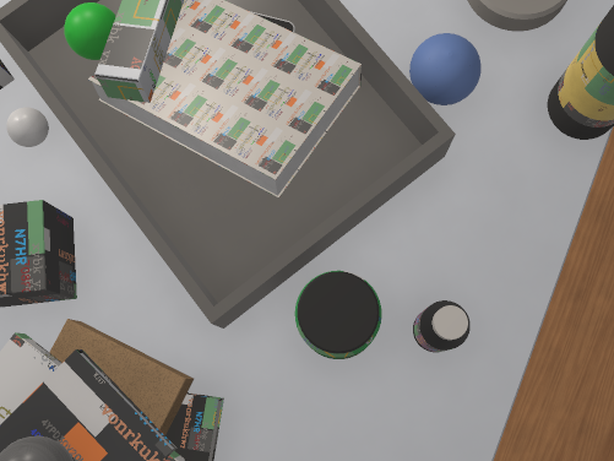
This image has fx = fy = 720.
Say the depth of the jar near column 338, row 314. roughly 0.653m
How far into the scene is the spot at column 55, row 353, counting from the camera? roughly 0.686m
If you measured from the camera, how much farther would the ball near column 27, row 126 be than the bottle near column 441, row 326? roughly 0.130m
